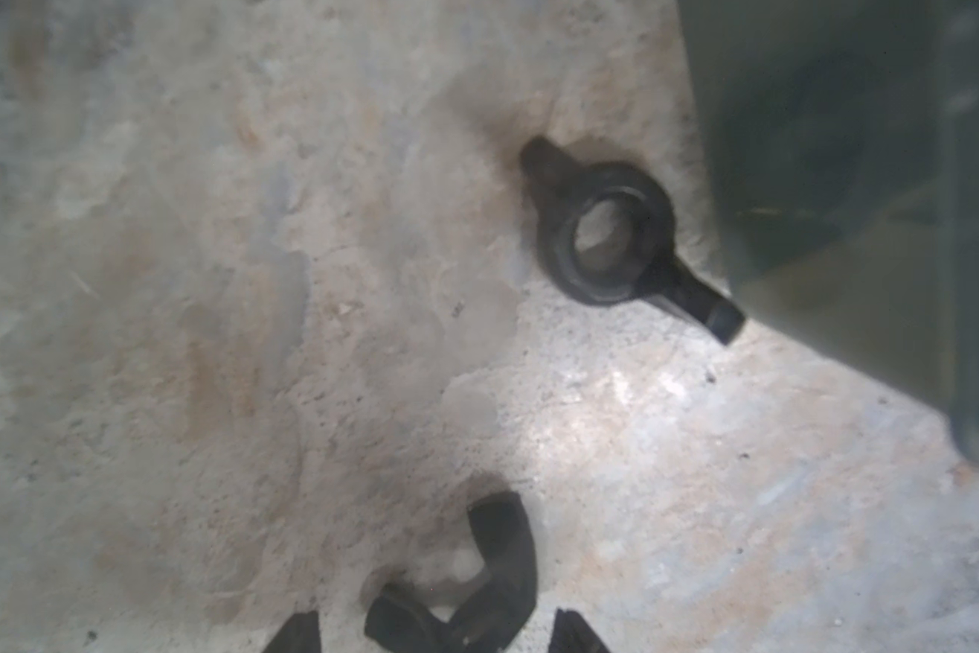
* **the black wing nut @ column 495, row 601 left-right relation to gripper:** right
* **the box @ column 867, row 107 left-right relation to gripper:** right
